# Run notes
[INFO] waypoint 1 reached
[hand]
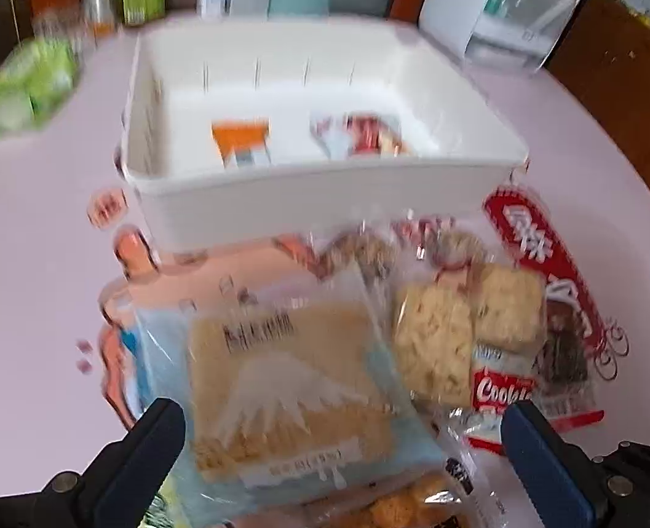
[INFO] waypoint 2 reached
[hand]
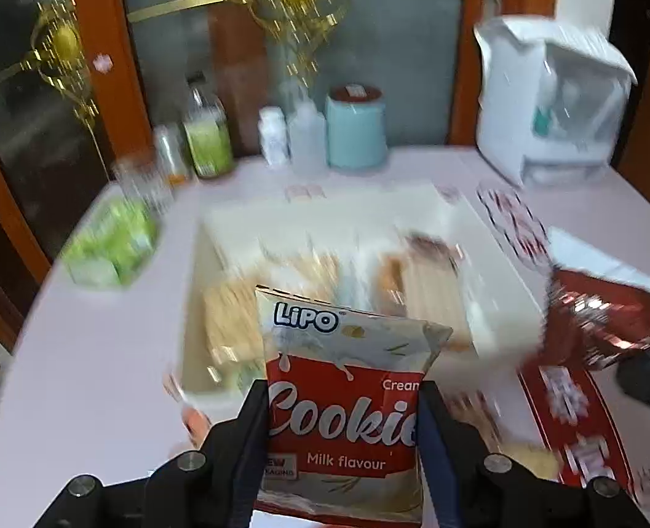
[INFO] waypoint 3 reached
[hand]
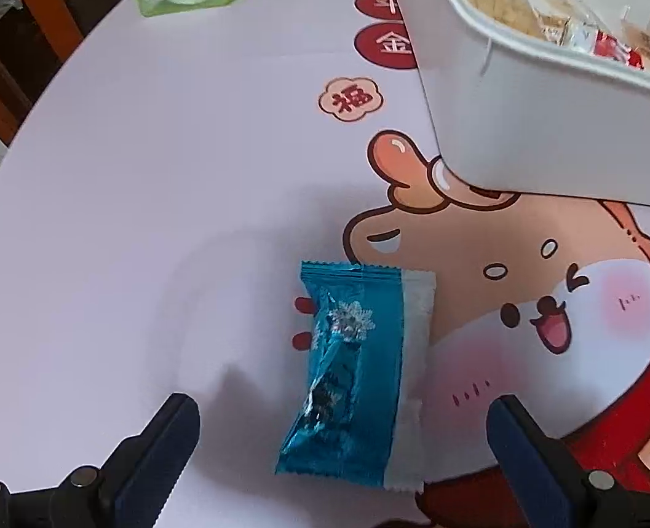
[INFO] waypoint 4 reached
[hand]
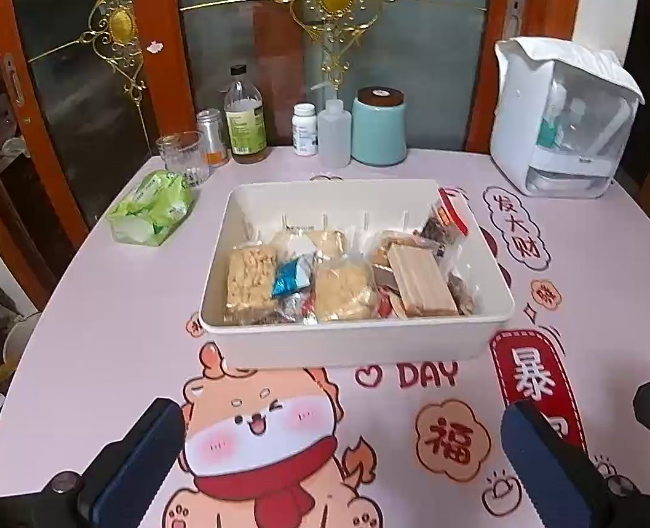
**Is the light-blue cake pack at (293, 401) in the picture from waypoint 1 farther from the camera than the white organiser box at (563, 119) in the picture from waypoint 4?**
no

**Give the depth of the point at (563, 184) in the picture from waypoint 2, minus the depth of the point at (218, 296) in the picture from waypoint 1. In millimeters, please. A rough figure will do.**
342 mm

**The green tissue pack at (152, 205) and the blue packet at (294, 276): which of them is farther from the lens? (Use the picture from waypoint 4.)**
the green tissue pack

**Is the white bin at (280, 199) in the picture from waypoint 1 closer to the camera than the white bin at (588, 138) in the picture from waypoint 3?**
no

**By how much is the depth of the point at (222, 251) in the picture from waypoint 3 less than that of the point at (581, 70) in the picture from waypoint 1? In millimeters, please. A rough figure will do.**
1447 mm

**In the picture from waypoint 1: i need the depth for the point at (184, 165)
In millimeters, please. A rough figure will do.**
roughly 314 mm

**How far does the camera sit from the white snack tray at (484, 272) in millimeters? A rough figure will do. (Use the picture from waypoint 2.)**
roughly 388 mm

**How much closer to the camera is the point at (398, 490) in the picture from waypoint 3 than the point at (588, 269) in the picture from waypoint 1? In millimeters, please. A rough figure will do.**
238 mm

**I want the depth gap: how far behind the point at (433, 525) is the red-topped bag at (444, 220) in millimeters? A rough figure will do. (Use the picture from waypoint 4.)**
roughly 215 mm

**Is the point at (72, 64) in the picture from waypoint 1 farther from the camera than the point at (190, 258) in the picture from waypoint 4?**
no

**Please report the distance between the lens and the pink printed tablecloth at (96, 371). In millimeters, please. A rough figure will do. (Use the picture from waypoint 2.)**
roughly 367 mm

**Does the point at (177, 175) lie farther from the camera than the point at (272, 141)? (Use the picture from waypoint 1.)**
no

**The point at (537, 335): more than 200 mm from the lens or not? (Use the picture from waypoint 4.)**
yes

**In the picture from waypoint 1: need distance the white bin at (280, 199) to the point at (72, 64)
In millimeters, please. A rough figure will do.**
roughly 377 mm

